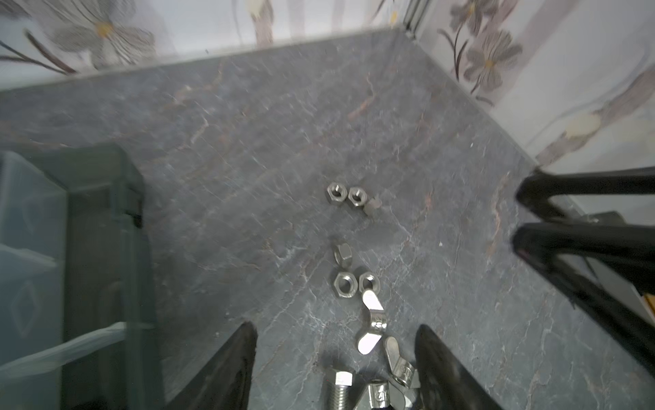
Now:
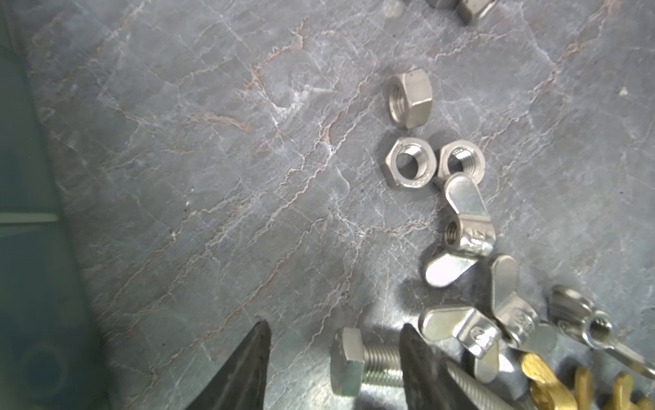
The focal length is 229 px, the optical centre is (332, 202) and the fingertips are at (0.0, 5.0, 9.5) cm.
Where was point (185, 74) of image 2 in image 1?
[232, 242]
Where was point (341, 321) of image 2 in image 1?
[313, 382]
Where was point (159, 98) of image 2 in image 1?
[217, 255]
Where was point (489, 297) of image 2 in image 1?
[388, 363]
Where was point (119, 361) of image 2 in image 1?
out of view
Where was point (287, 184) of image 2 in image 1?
[283, 299]
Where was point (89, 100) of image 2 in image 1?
[179, 258]
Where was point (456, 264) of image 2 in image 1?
[373, 338]
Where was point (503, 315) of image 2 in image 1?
[396, 371]
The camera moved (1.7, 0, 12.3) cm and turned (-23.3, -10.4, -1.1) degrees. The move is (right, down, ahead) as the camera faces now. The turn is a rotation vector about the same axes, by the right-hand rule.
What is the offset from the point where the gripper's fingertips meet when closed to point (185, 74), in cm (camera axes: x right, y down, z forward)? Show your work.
In image 1: (232, 242)
Lens distortion: small
Corrected for the turn = (232, 242) rotated by (23.3, 10.4, 1.1) degrees = (278, 146)
Disparity in x = 278 - 185 = 93 px
Pixels from centre = 278 - 332 = -54 px
Depth = (focal length * move right - pixels from centre * move ahead) / disparity = (229 * 1.7 - (-54) * 12.3) / 93 = (389.3 - (-664.2)) / 93 = 1053.5 / 93 = 11.3 cm
Right of the camera ≈ -7.3 cm
Down from the camera ≈ -5.9 cm
Offset = (right, down, depth) - fingertips = (-7.3, -5.9, 11.3) - (0.0, 5.0, 9.5) = (-7.3, -10.9, 1.8) cm
Between the fingers? no
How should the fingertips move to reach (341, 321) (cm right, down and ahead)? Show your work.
In image 1: (313, 382)
Lens distortion: small, but non-square pixels can throw off triangulation
Estimated depth ≈ 11.3 cm
Right of the camera ≈ 0.4 cm
Down from the camera ≈ 5.5 cm
Offset = (right, down, depth) - fingertips = (0.4, 5.5, 11.3) - (0.0, 5.0, 9.5) = (0.4, 0.5, 1.8) cm
Between the fingers? maybe
